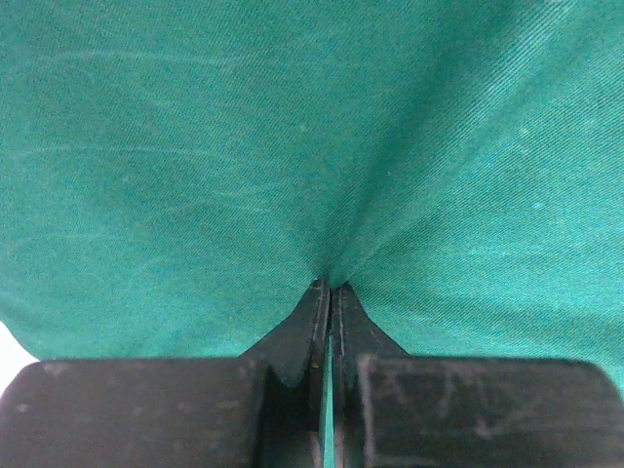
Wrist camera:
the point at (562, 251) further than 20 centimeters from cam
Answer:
No.
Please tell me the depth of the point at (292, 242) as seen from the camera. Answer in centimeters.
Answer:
14.1 centimeters.
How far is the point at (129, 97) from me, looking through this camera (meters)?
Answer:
0.121 meters.
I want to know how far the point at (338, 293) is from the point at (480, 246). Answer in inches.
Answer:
1.7 inches.
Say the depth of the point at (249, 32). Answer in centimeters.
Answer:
10.3 centimeters.
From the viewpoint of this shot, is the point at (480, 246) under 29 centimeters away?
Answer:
Yes.
